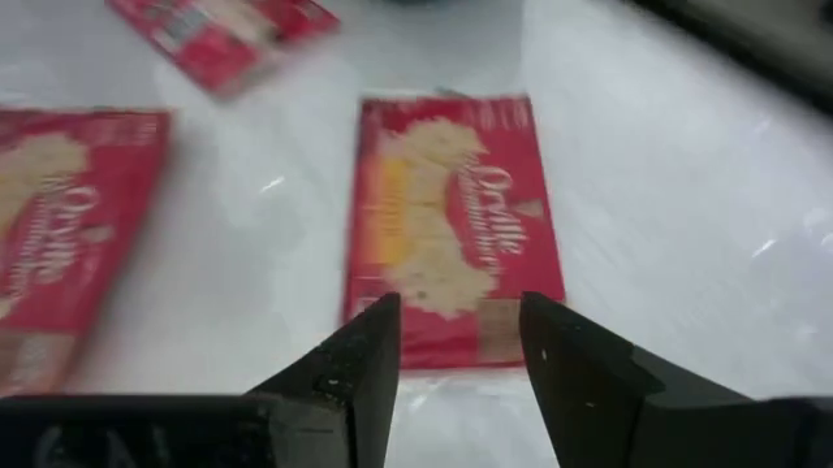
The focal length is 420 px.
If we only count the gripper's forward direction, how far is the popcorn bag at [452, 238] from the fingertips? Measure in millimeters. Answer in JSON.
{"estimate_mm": 94}

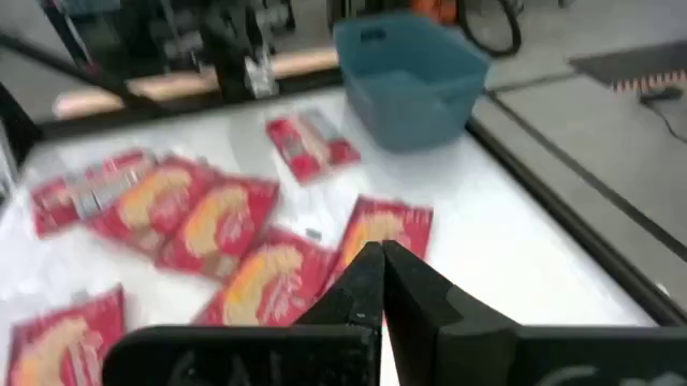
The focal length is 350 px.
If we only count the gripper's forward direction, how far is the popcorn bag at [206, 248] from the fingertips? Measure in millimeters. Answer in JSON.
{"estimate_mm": 274}

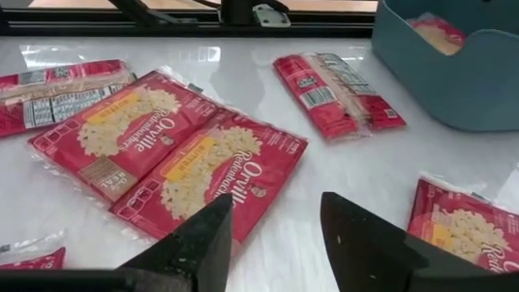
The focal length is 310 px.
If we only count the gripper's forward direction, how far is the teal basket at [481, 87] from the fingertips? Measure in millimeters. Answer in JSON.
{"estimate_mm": 220}

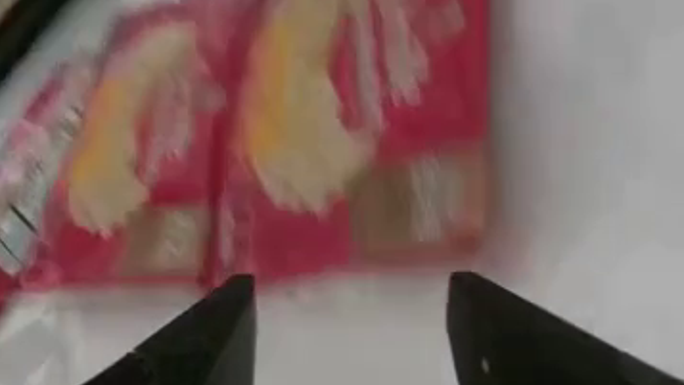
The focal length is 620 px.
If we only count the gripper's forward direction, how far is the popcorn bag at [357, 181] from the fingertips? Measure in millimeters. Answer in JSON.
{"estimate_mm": 80}

